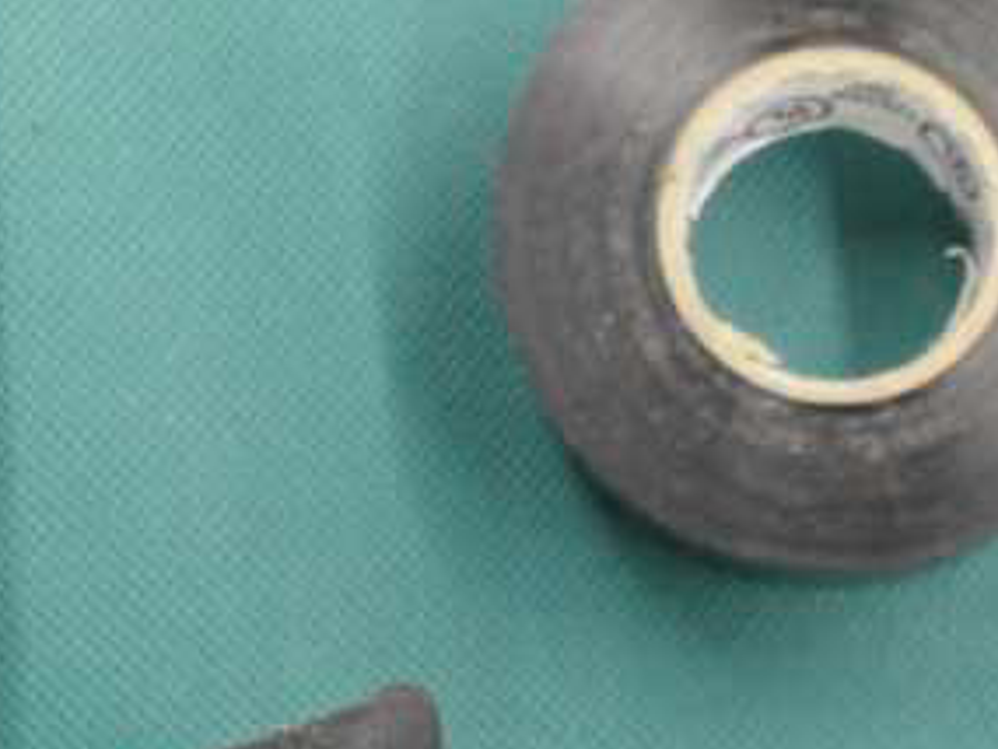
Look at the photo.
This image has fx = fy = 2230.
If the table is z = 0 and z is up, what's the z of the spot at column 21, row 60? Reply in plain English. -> The spot at column 21, row 60 is 0 inches above the table.
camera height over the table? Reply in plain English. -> The lens's height over the table is 9 inches.
